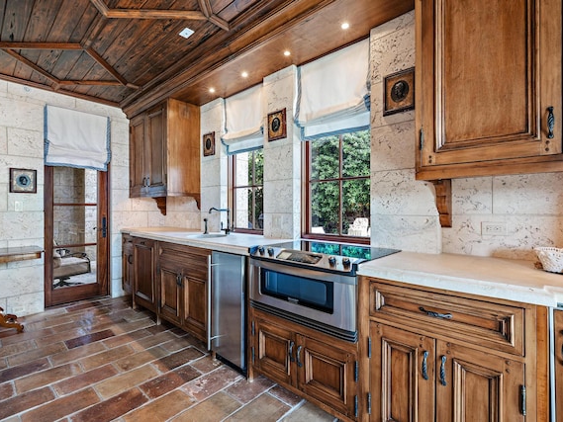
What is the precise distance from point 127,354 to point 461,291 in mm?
2515

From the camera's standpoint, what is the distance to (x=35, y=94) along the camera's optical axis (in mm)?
3380

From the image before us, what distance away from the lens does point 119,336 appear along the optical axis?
9.07 feet

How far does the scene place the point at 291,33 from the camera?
2.11m

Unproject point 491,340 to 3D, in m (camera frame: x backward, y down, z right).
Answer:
(-1.19, 0.52, 0.83)

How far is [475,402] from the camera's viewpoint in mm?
1232

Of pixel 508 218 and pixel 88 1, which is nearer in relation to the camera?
pixel 508 218

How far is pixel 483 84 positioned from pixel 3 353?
388 centimetres

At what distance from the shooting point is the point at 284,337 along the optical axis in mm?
1862

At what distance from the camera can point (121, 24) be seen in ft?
7.43

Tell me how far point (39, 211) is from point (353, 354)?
3791 mm

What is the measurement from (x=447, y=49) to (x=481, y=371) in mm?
1474

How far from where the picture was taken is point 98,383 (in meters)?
2.02

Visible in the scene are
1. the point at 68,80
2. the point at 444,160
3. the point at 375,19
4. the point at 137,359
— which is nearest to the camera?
the point at 444,160

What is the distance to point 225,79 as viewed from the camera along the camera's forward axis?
2.86 metres

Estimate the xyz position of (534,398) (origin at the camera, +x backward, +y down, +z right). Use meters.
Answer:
(-1.12, 0.70, 0.94)

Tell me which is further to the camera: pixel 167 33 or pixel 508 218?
pixel 167 33

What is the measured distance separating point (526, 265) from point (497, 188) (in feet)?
1.49

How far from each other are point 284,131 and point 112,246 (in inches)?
115

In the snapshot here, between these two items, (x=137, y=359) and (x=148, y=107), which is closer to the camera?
(x=137, y=359)

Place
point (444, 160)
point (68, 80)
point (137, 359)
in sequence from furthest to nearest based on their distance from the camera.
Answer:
point (68, 80), point (137, 359), point (444, 160)

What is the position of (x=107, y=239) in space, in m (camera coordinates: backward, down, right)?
(-3.96, 0.39, -2.37)

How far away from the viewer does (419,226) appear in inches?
76.5
